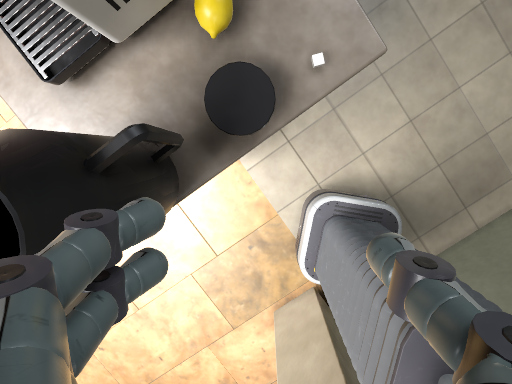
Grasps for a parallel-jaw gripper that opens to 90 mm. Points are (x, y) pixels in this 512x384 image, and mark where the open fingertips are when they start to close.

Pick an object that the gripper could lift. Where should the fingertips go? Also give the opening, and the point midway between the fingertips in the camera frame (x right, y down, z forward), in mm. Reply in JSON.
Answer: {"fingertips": [[304, 64], [331, 57]], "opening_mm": 41, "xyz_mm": [90, -192, 438]}

